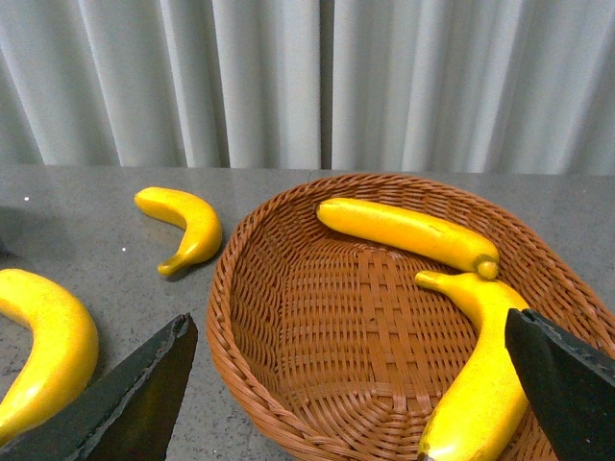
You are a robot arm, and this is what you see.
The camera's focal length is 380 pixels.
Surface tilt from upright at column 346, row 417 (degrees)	88
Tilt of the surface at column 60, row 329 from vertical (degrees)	84
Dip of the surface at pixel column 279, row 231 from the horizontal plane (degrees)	70
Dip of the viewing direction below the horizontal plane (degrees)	29
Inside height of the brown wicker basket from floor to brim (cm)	5.7
